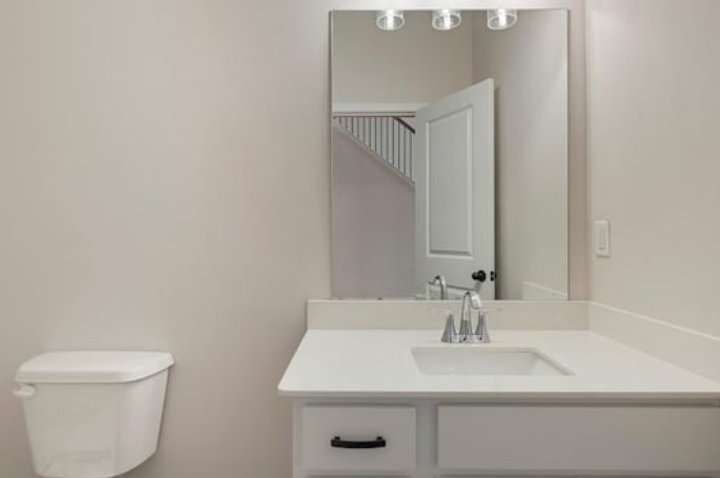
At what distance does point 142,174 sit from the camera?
1.73 m

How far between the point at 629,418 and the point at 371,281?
87cm

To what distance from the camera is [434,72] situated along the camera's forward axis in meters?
1.74

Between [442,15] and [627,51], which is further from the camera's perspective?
[442,15]

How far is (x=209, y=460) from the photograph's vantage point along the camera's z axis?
176 cm

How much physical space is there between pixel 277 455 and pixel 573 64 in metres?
1.63

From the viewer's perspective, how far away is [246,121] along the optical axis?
1.73m

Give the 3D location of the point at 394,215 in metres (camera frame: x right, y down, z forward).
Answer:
(0.12, -0.08, 1.75)

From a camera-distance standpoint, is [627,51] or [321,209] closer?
[627,51]

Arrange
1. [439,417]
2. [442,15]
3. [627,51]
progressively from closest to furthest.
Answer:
[439,417] < [627,51] < [442,15]

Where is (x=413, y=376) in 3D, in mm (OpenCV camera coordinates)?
(119, 306, 1176)

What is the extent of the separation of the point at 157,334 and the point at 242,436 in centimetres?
44

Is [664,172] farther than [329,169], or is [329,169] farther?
[329,169]

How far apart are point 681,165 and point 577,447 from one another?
2.23 ft

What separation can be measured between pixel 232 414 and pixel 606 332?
1217 millimetres

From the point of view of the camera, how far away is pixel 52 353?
1712mm

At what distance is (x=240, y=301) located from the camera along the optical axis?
175 cm

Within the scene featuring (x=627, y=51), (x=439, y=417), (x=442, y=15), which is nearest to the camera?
(x=439, y=417)

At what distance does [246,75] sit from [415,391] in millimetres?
1185

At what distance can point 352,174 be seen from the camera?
1739 millimetres

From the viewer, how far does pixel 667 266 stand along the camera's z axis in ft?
4.20

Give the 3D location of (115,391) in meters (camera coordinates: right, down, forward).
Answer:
(-0.72, 0.45, 1.55)

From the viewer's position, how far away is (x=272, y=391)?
1.76 m
